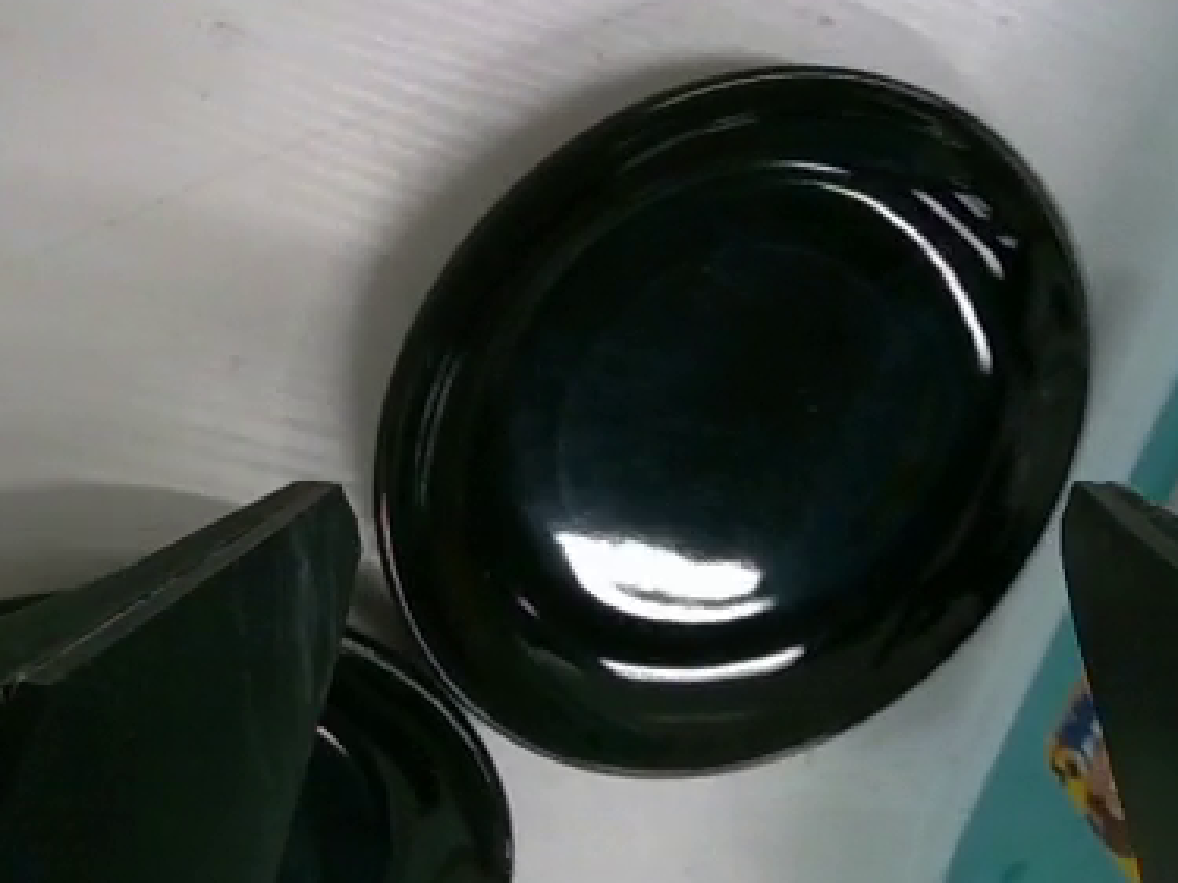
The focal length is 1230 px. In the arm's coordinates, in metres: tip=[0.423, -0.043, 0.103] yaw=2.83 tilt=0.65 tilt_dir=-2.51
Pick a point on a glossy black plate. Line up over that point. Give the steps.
Glossy black plate: pixel (730, 425)
Where the gripper would land: (546, 328)
Error right in the image ≈ 0.036 m
Error up in the image ≈ -0.027 m
Image right, in the arm's axes = (cos(yaw), sin(yaw)) = (cos(2.83), sin(2.83)) = (-0.952, 0.307)
Image up, in the arm's axes = (-sin(yaw), cos(yaw)) = (-0.307, -0.952)
Move = error right × image right + error up × image up = 0.036 × (-0.952, 0.307) + (-0.027) × (-0.307, -0.952) = (-0.026, 0.037) m
Goal = tip + move = (0.423, -0.043) + (-0.026, 0.037) = (0.397, -0.006) m
Length of the move = √((-0.026)² + 0.037²) = 0.045 m
Lined up already (within 0.02 m)? 0.045 ≥ 0.02, so no
